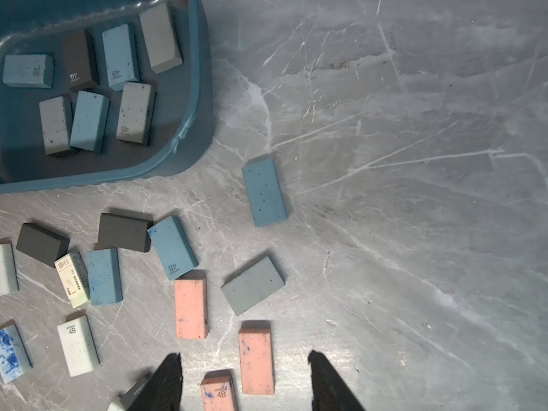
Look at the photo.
1. Should the gripper translate right or left in the image frame to decrease separation from the pink eraser at (217,386)?
left
2. To place the grey-blue eraser at (260,173) at the pink eraser at (217,386), would a person move it down or up in the picture?
down
3. Would the gripper fingertips overshoot the grey-blue eraser at (260,173) given a forward move of 70 millimetres? True or false?
false
